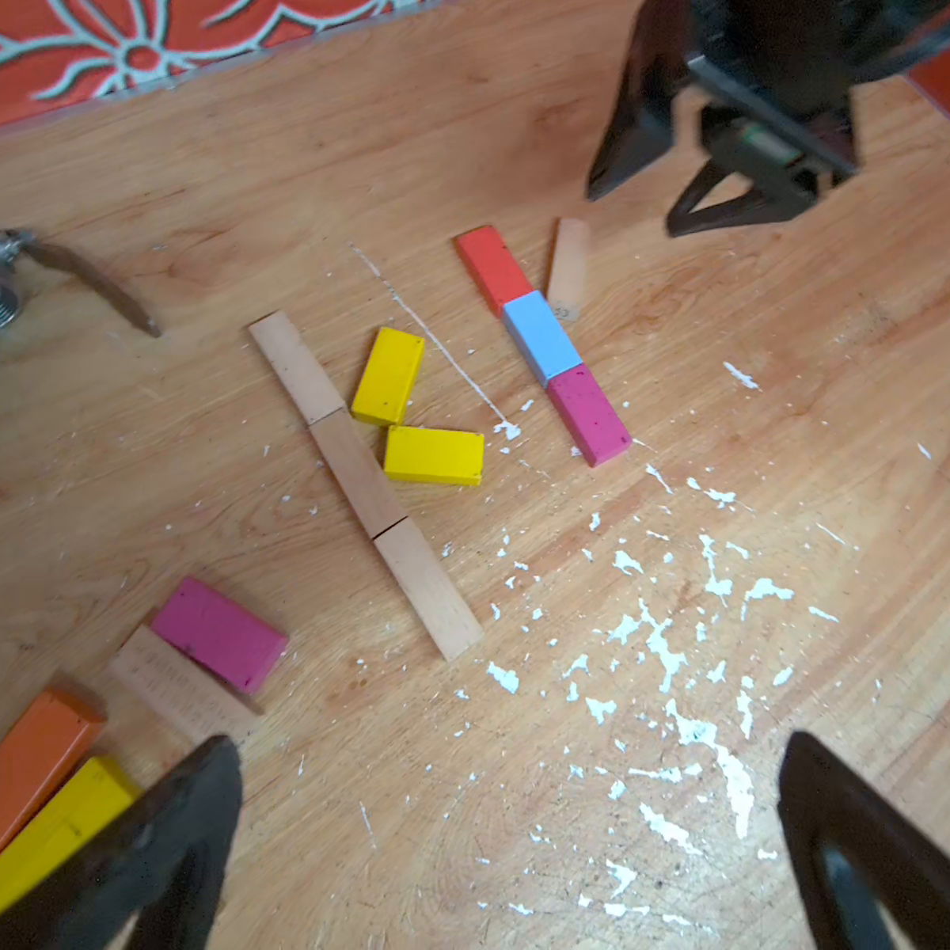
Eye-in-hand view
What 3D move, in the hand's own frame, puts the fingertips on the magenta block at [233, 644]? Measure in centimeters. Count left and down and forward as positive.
(+14.0, +11.4, +14.0)

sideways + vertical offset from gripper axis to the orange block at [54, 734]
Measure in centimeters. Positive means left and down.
(+21.4, +13.3)

